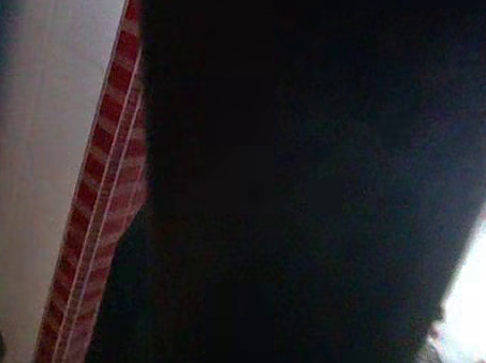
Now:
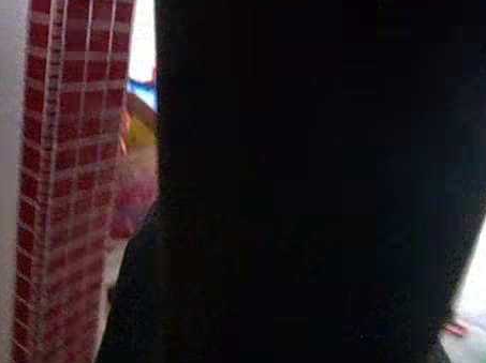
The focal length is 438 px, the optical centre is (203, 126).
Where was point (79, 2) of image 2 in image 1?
out of view
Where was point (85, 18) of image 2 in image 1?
out of view
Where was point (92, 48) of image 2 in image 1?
out of view
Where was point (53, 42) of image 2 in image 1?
out of view
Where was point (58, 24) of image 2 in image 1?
out of view
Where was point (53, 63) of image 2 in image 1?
hidden
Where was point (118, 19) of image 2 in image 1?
out of view
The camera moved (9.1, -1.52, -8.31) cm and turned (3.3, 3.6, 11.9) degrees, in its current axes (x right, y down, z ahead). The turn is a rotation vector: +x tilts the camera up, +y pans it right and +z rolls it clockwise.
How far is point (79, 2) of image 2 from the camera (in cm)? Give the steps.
In image 1: out of view, so can't triangulate
Depth by eye ≈ 63.7 cm
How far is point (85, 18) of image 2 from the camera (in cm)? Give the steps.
In image 1: out of view, so can't triangulate
Depth by eye ≈ 65.1 cm
